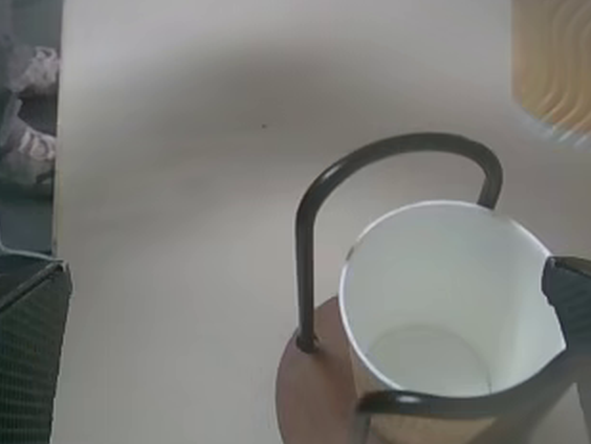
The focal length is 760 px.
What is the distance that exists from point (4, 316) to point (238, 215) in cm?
29.7

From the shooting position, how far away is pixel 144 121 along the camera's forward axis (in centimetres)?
40.6

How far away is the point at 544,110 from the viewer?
0.240 meters

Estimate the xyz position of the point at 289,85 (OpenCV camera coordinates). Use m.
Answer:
(-0.003, -0.075, 0.417)

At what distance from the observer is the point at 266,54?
43.0 centimetres

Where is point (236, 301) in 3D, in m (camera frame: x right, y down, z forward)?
(-0.027, 0.036, 0.346)

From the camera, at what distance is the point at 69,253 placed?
36.4cm

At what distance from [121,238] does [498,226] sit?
188 mm

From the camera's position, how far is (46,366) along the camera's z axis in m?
0.090

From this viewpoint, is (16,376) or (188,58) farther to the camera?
(188,58)

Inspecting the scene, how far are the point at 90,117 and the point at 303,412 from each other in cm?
20.2

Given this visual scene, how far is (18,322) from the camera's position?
8.0 centimetres

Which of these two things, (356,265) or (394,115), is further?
(394,115)

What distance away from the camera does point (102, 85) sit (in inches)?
16.59

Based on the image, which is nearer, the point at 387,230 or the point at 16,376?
the point at 16,376

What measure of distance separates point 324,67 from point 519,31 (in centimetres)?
19.9

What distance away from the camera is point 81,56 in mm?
434

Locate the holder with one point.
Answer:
[410, 397]
